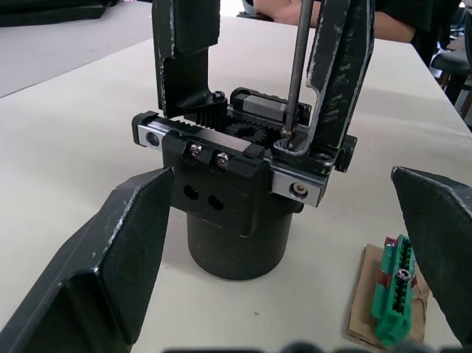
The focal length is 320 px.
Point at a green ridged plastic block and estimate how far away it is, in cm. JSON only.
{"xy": [392, 296], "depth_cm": 12.3}
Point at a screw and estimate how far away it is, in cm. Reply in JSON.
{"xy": [221, 160], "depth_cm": 10.0}
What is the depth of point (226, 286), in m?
0.14
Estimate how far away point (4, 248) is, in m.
0.15
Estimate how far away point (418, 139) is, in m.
0.26
